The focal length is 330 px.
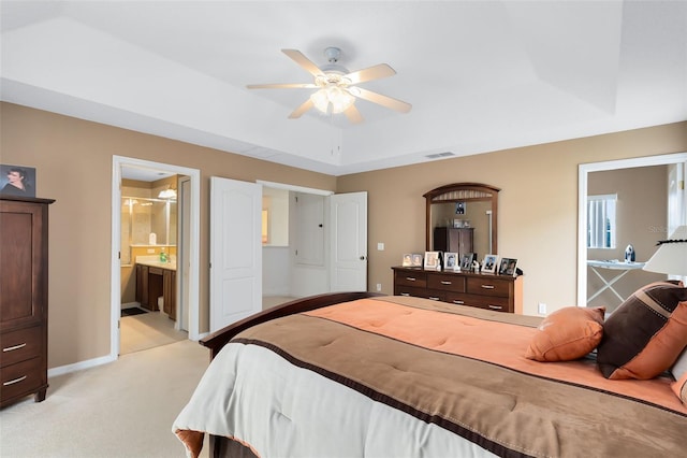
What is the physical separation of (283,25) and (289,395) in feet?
8.26

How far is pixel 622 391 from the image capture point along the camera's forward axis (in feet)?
3.42

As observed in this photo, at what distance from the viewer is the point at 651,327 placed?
3.82ft

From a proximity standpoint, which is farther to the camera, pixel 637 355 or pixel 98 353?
pixel 98 353

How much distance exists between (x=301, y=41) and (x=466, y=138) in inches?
85.2

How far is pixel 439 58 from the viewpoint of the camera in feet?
9.77

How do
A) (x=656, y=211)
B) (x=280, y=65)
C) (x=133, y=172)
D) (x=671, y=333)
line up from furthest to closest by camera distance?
(x=133, y=172), (x=656, y=211), (x=280, y=65), (x=671, y=333)

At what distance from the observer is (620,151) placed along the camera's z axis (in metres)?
3.44

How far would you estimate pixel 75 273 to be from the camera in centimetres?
310

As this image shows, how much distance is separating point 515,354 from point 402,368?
523mm

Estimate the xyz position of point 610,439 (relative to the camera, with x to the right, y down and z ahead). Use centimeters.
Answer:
(64, 50, 79)

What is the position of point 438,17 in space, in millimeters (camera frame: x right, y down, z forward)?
(693, -1539, 2416)

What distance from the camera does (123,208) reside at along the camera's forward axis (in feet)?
19.8

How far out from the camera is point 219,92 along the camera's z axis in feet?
11.7

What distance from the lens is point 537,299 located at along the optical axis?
3.90 metres

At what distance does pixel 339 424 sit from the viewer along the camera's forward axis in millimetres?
1093

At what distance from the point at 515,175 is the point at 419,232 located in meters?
1.49

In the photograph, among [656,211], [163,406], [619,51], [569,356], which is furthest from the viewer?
[656,211]

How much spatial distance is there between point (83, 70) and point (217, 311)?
9.01 feet

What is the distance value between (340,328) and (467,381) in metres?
0.72

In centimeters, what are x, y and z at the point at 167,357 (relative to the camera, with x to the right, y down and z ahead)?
(-181, 132, 341)

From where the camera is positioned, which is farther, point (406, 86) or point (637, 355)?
point (406, 86)

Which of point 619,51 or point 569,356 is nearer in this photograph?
point 569,356
